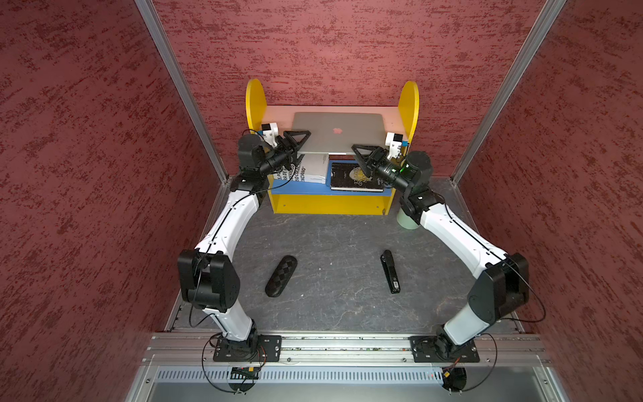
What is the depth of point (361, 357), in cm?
74.5
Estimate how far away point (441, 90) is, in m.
0.92
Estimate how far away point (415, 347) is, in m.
0.75
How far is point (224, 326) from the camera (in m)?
0.57
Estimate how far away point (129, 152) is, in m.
0.68
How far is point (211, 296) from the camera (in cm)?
47.2
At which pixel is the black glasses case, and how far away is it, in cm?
(283, 273), 87.5 cm
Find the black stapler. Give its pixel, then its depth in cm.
(387, 257), 90.1 cm
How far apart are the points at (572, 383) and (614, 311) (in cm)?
26.4
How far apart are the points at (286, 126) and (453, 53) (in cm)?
61.5
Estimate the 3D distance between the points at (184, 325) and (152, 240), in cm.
29.6
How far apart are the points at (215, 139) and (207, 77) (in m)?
0.29
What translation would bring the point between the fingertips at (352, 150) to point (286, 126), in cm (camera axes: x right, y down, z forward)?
-21.2, -10.1, 9.7
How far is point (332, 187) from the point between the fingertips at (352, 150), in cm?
28.3
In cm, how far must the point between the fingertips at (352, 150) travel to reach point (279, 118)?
30.5
